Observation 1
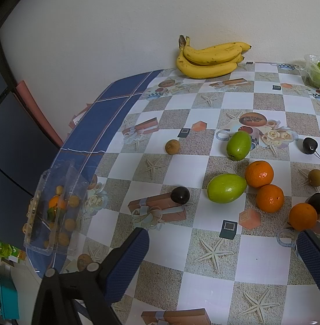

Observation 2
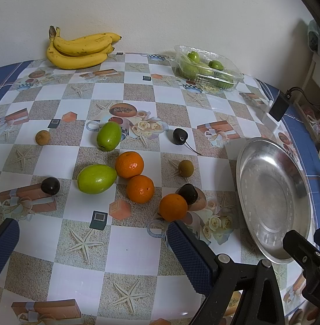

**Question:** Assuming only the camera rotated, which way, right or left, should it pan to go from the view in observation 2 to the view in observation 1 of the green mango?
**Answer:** left

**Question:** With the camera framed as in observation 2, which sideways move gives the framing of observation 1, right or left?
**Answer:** left

